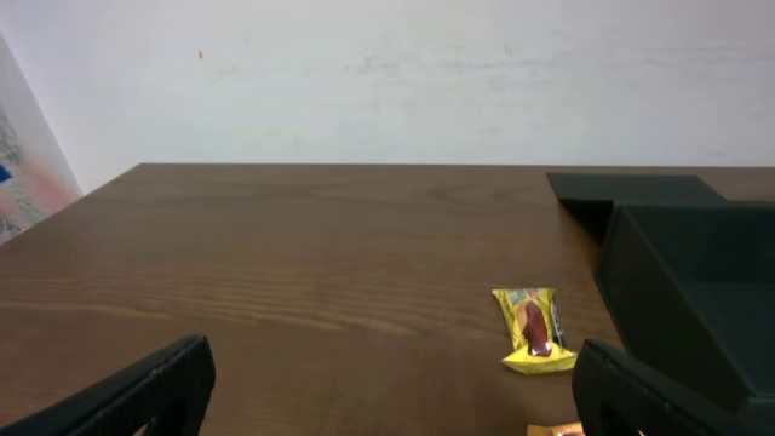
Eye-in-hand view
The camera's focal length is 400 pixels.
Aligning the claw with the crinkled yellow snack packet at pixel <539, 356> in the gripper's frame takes 0.10 m to the right and 0.13 m down.
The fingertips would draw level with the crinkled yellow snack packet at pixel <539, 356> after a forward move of 0.13 m.
